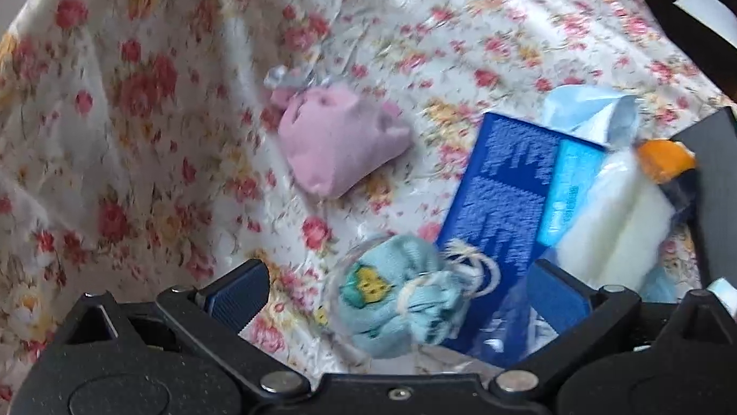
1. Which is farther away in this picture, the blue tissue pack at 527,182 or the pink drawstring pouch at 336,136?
The pink drawstring pouch.
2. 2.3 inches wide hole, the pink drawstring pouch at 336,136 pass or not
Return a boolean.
False
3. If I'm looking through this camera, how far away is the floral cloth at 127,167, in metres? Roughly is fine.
0.19 metres.
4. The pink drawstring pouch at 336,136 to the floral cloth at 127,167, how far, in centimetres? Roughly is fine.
14 centimetres.
